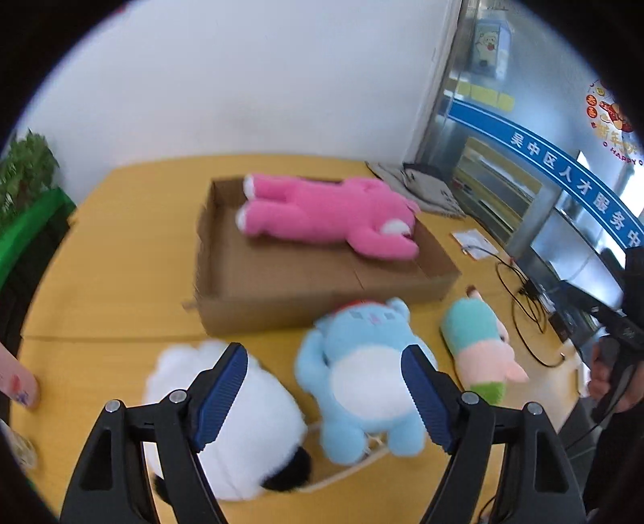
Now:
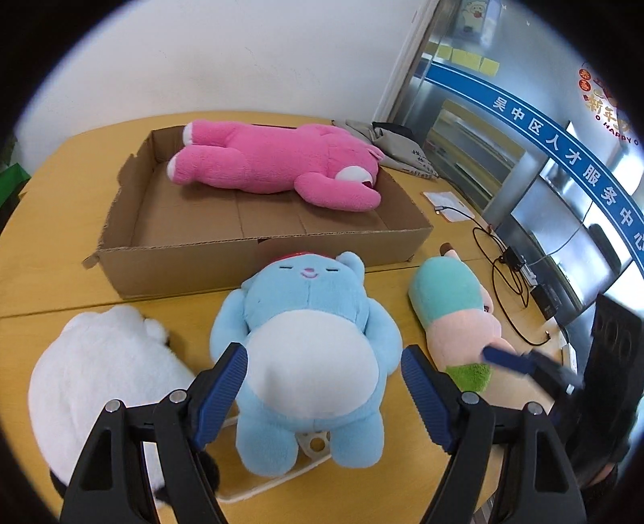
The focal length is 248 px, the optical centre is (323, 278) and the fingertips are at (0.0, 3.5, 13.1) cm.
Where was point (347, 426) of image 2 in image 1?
[401, 425]
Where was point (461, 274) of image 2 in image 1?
[481, 311]
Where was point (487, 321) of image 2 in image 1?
[502, 348]
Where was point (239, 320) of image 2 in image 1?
[323, 354]
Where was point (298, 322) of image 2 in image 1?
[366, 355]
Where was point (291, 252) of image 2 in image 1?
[351, 300]
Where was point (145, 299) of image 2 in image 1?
[230, 336]
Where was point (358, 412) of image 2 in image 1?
[411, 413]
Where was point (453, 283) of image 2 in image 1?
[475, 318]
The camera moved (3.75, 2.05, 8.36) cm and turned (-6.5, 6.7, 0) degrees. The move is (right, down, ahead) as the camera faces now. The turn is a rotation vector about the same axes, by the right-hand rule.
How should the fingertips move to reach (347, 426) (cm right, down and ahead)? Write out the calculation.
In image 1: (401, 425)
Lens distortion: too large to triangulate
Estimated depth ≈ 15.6 cm
Right of the camera ≈ 1.8 cm
Down from the camera ≈ 10.7 cm
Offset = (right, down, depth) - fingertips = (1.8, 10.7, 15.6) - (0.0, 3.5, 13.1) = (1.8, 7.2, 2.5) cm
Is that point where the fingertips would close? no
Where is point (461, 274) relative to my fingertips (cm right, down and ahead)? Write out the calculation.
In image 1: (481, 311)
Lens distortion: too large to triangulate
Estimated depth ≈ 27.4 cm
Right of the camera ≈ 17.2 cm
Down from the camera ≈ -0.5 cm
Offset = (right, down, depth) - fingertips = (17.2, -0.5, 27.4) - (0.0, 3.5, 13.1) = (17.2, -4.0, 14.3) cm
Is that point where the fingertips would close? no
